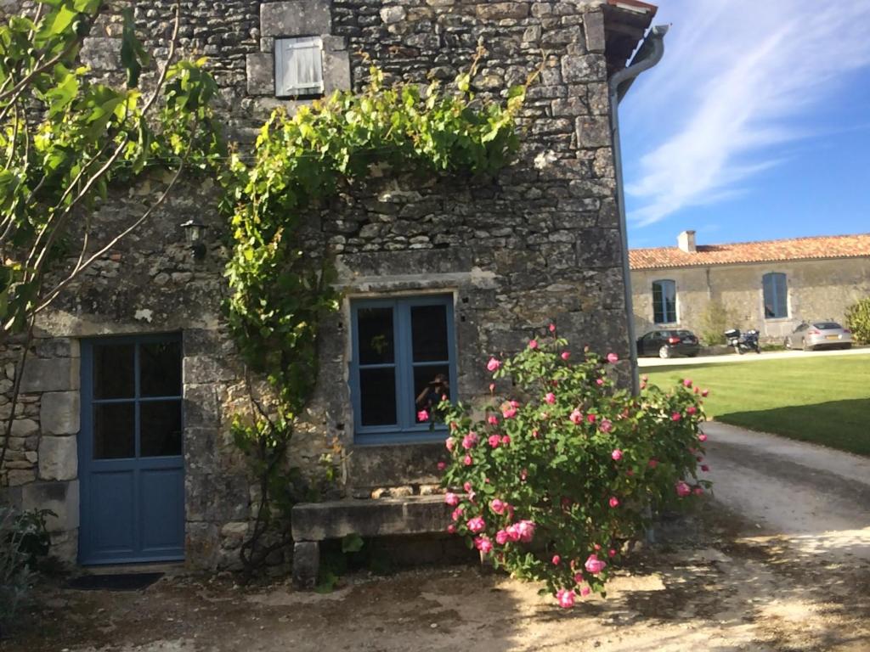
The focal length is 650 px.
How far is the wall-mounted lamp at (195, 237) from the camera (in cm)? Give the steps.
Opposite edges: (189, 219), (204, 258)
Real size ≈ 30.5 cm
Size in the image = √((204 − 189)² + (258 − 219)²) = 42 px
Distance = focal length × real size ÷ size in the image = 650 × 30.5 ÷ 42 = 472.0 cm
